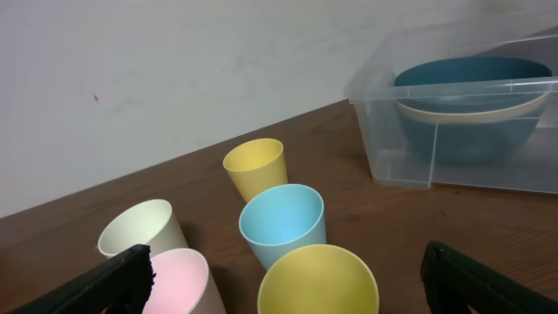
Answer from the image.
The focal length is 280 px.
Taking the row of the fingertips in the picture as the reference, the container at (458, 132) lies above it.
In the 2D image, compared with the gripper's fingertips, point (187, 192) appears higher.
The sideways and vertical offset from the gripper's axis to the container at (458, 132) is 7.4 inches to the right and 1.3 inches down.
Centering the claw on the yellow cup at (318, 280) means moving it 1.2 inches to the right and 4.5 inches down.
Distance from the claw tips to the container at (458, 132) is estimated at 11.1 inches.
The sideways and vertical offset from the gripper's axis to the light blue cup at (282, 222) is 0.1 inches to the right and 5.0 inches down.
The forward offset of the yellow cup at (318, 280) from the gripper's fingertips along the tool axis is 3.4 inches.
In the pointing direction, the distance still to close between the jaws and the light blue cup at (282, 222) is 6.9 inches.
